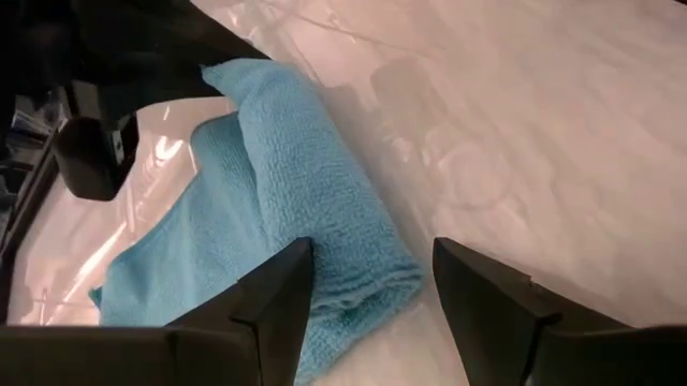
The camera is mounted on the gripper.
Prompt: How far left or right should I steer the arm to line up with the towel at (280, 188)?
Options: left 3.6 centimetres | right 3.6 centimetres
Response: left 3.6 centimetres

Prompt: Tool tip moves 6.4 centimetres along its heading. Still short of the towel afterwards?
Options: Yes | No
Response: No

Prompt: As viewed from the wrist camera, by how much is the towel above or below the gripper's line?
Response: up 1.2 centimetres

